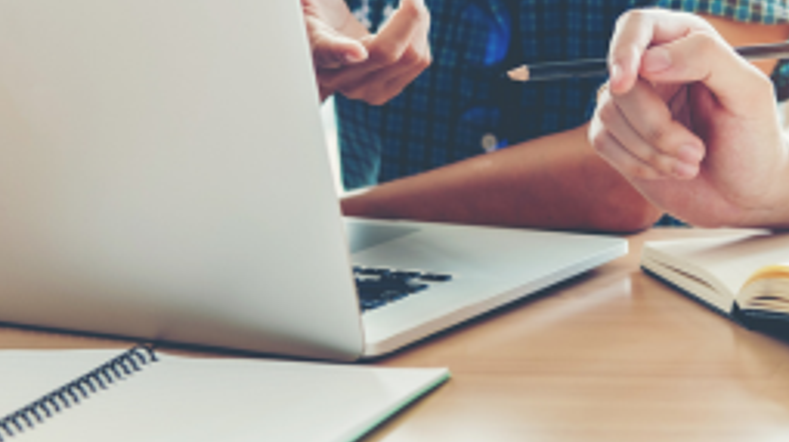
Query: Please report the distance between the lens and the pen.
Result: The depth at the pen is 831mm.
Query: Work out how far the spiral binding is from the camera's viewpoint.
Result: The camera is separated from the spiral binding by 700mm.
Query: Which one is deeper in the image, the white notebook page near <193, 434> or the laptop keyboard?
Result: In this photo, of the laptop keyboard and the white notebook page near <193, 434>, the more distant one is the laptop keyboard.
Query: From this vantage point, how far off is the spot at pixel <765, 329>?
Result: The spot at pixel <765, 329> is at a depth of 755mm.
Query: How much extra depth does the spot at pixel <524, 17> have over the spot at pixel <165, 313>?
Result: With the spot at pixel <165, 313> set to zero depth, the spot at pixel <524, 17> sits at 456mm.
